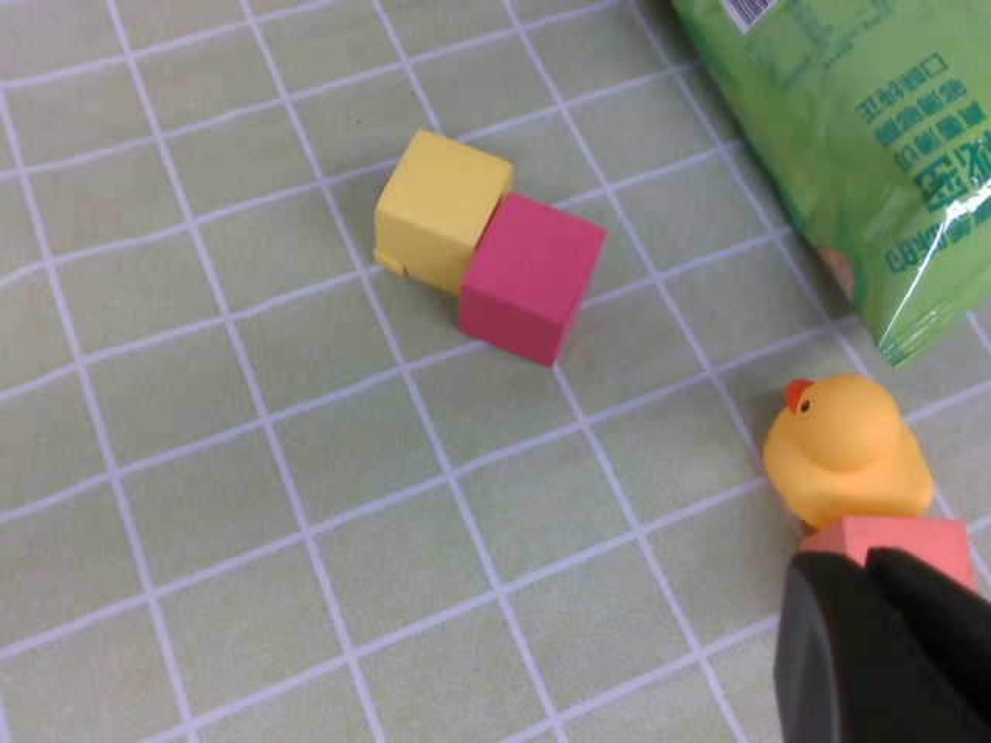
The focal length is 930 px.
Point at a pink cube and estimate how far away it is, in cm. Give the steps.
Position in the image: (531, 270)
Endpoints: (500, 346), (555, 209)
Apparent size = √((555 - 500)² + (346 - 209)²) = 148 px
Real size ≈ 5.0 cm
Distance from the camera = focal length × real size / apparent size = 930 × 5.0 / 148 = 31.4 cm
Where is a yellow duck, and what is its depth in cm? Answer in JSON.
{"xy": [841, 449], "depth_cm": 28.1}
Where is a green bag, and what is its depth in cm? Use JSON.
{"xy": [858, 99], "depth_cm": 31.3}
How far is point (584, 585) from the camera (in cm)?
29.8
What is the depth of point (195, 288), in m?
0.333
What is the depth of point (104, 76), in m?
0.369
